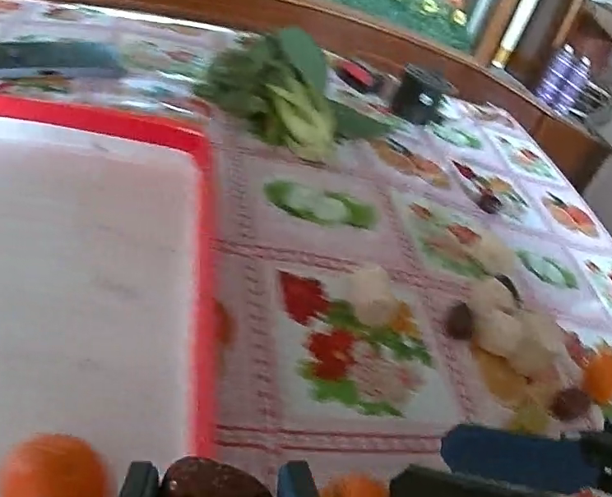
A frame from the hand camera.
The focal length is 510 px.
From where the camera sits, does the spot at pixel (x=576, y=229) lie nearer than the spot at pixel (x=111, y=104)? (Y/N) Answer: N.
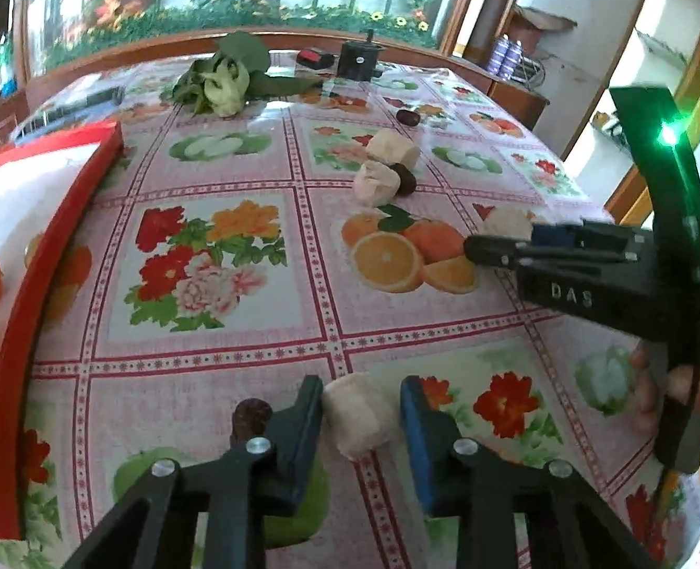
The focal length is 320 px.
From where the camera sits, does the spot at pixel (x=246, y=244) lie nearer than the spot at pixel (x=121, y=462)? (Y/N) Answer: N.
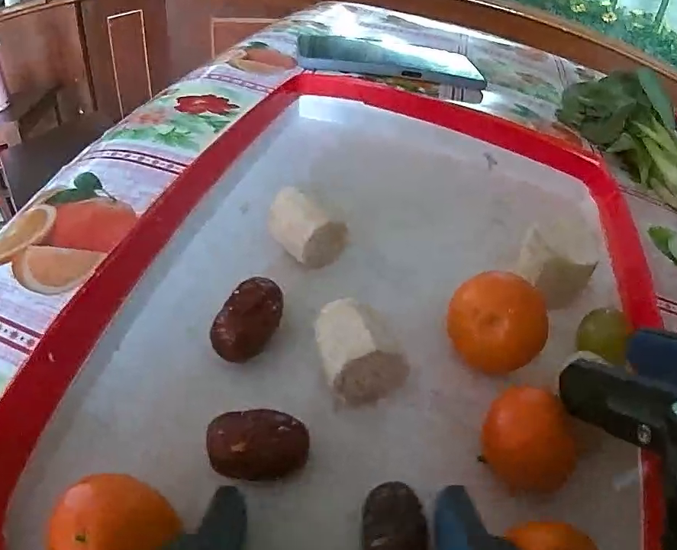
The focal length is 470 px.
From where the camera sits, does the spot at pixel (x=595, y=272) lie nearer than the spot at pixel (x=230, y=323)? (Y/N) Answer: N.
